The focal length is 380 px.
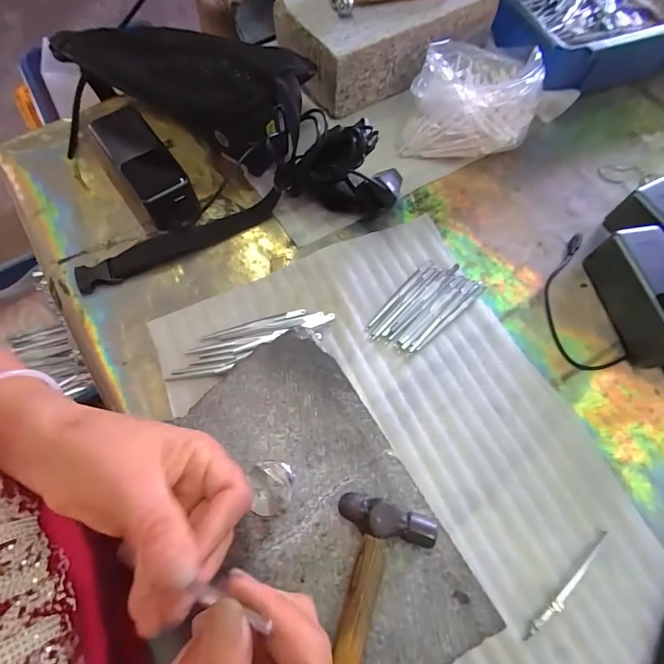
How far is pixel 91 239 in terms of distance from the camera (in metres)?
0.406

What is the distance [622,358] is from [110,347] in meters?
0.498

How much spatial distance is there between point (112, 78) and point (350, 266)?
299 mm

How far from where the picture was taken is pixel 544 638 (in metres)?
0.286

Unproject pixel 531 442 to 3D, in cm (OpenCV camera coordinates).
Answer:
(17.8, 9.9, 33.9)

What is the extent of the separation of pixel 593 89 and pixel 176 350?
0.628 m

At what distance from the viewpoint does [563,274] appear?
0.408 m

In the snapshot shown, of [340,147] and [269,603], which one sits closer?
[269,603]

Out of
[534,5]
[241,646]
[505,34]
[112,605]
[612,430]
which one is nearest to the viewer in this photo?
[241,646]

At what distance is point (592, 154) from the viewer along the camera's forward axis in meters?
0.487

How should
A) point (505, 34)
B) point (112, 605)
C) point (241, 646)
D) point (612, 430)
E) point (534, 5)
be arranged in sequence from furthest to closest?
point (534, 5) → point (505, 34) → point (612, 430) → point (112, 605) → point (241, 646)

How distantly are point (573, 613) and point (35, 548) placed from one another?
376 millimetres

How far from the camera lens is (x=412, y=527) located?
24.6 centimetres

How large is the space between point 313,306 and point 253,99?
0.200m

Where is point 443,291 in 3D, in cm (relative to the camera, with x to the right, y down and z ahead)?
(11.4, -4.2, 38.7)

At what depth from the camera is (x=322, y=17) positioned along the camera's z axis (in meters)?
0.430

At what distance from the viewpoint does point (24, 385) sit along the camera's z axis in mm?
247

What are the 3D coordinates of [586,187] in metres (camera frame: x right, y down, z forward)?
(0.311, -0.176, 0.462)

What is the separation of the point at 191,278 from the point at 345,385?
20.7cm

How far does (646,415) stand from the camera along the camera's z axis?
0.356m

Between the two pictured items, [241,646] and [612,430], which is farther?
[612,430]

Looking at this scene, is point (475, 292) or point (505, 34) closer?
point (475, 292)

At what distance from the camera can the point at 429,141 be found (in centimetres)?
44.5
